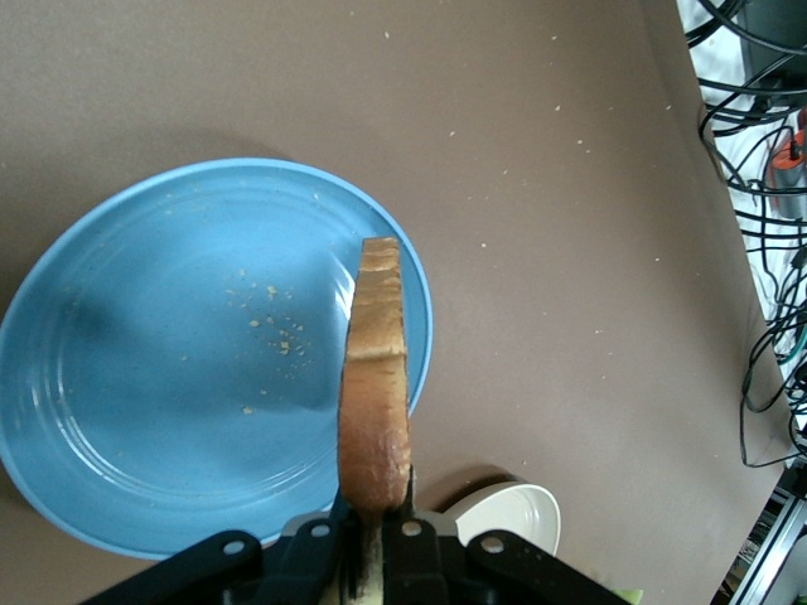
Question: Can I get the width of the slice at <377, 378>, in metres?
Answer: approx. 0.017m

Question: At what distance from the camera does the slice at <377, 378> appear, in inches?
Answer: approx. 5.0in

